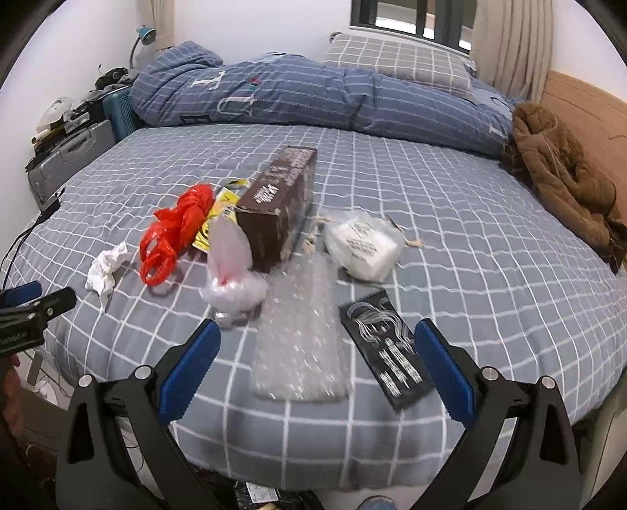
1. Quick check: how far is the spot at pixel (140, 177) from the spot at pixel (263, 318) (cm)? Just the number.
50.8
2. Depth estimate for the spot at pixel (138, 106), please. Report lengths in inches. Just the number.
27.2
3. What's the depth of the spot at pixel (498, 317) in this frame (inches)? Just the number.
9.3
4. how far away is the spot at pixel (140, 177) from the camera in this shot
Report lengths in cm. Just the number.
44.1
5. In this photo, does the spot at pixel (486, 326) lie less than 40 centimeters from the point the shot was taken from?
Yep.
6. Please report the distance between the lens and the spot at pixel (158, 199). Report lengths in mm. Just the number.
368
